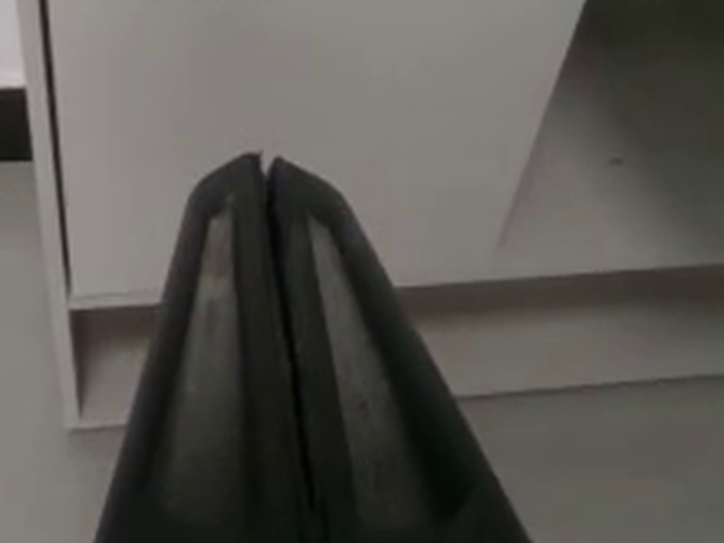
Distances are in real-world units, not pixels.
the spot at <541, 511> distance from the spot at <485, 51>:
36.8 cm
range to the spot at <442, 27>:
55.3 cm
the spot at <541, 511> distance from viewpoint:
79.7 cm
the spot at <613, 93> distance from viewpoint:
84.2 cm
